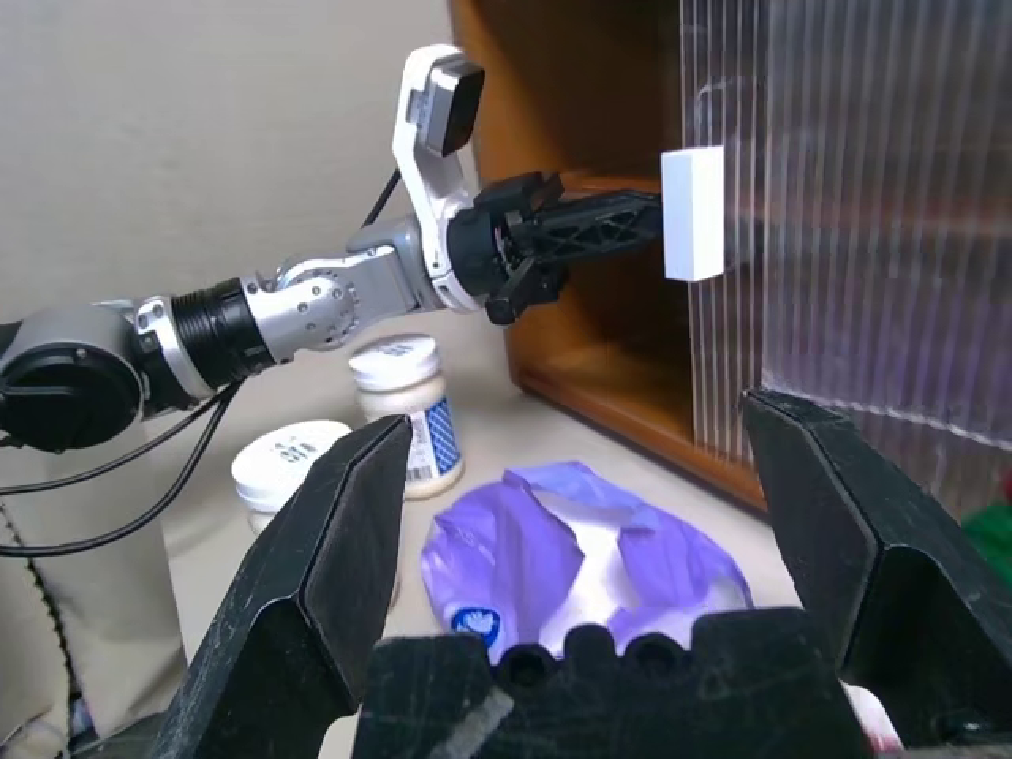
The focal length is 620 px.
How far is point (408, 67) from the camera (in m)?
0.299
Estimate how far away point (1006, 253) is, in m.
0.192
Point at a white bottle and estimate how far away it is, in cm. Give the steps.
Pixel: (399, 378)
Opposite edges: (389, 339), (428, 495)
Apparent size = √((428 - 389)² + (495 - 339)²) = 161 px
Physical size ≈ 9.3 cm
Depth = focal length · physical size / apparent size = 620 · 9.3 / 161 = 35.8 cm
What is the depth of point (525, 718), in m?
0.056
